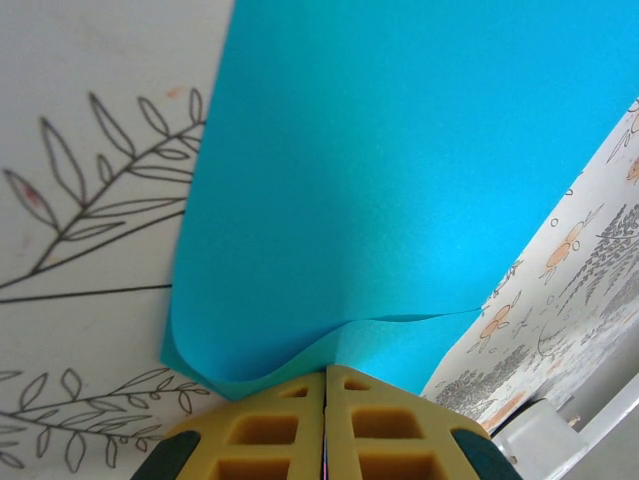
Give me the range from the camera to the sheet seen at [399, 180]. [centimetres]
7.3 centimetres from the camera.
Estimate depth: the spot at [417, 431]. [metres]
Depth: 0.064 metres.
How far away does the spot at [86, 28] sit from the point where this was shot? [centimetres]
3.3 centimetres or so.
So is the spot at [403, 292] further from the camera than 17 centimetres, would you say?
no
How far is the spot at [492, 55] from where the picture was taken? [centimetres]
The depth is 6.7 centimetres.
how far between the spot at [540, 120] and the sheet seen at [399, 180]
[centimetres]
I'd say 4.1 centimetres.
